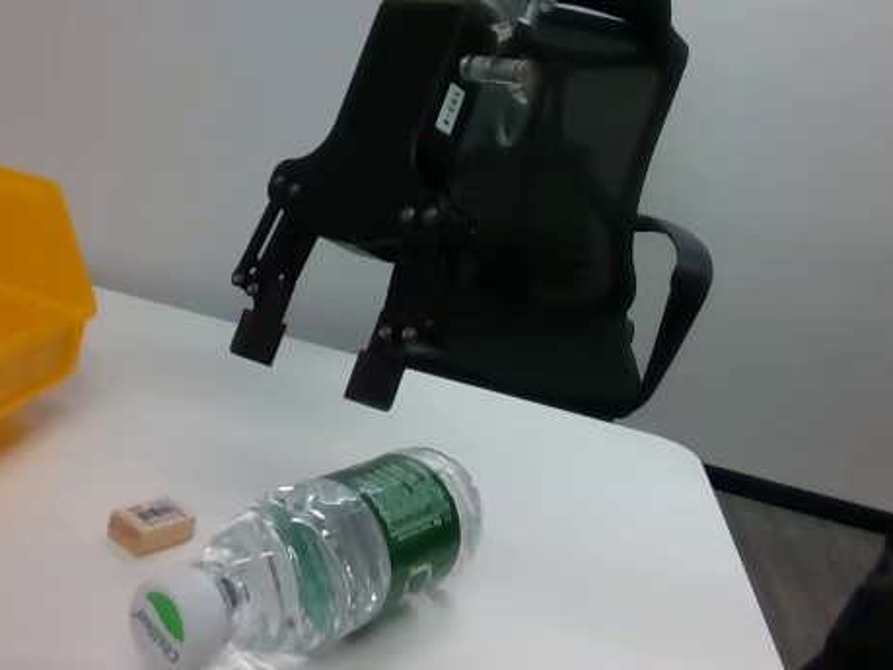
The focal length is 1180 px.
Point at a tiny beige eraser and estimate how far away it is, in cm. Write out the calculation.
Pixel: (152, 524)
Endpoints: (109, 538), (193, 516)
Apparent size = sqrt((193 - 109)^2 + (538 - 516)^2) = 87 px
Actual size ≈ 3.7 cm
Distance = focal length * actual size / apparent size = 1180 * 3.7 / 87 = 50.2 cm
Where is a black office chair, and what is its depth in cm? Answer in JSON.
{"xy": [571, 224], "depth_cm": 221.8}
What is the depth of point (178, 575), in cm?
40.6
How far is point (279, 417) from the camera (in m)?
0.691
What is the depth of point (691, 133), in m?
2.458
